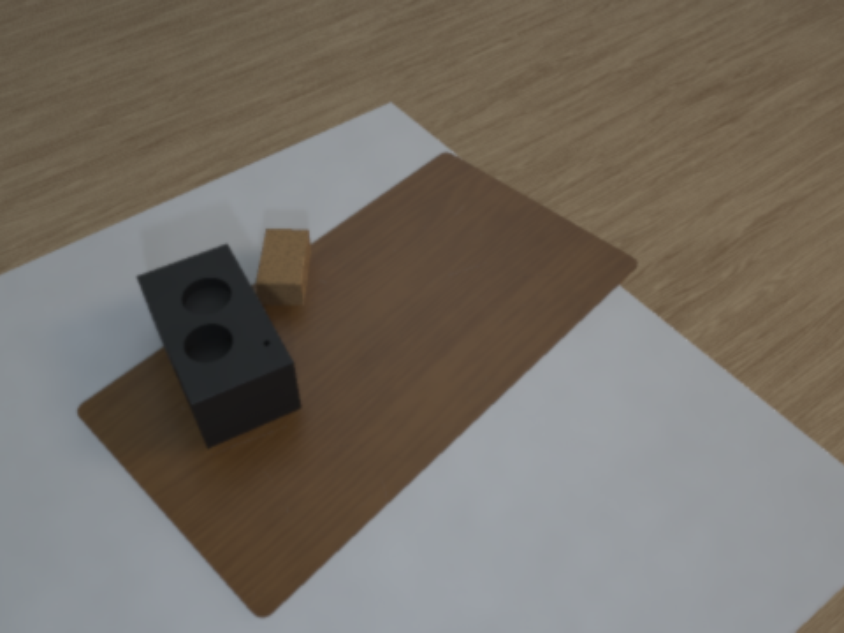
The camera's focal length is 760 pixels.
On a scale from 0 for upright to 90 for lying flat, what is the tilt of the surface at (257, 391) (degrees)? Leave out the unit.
0
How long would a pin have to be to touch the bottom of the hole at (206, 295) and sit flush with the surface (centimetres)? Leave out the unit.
1.1
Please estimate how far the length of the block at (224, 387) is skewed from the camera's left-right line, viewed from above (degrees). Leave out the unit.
60
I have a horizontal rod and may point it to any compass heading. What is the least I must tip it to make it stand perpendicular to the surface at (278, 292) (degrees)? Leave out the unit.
1
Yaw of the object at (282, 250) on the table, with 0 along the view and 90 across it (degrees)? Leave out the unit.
2
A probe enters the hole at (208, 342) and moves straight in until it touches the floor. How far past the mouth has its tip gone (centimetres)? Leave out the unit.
1.6
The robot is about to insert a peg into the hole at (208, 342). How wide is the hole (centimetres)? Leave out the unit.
3.5
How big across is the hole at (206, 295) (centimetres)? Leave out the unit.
3.7
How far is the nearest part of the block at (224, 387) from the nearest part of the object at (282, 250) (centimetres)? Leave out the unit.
1.0
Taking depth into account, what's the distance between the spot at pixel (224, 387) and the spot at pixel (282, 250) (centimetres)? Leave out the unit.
16.2
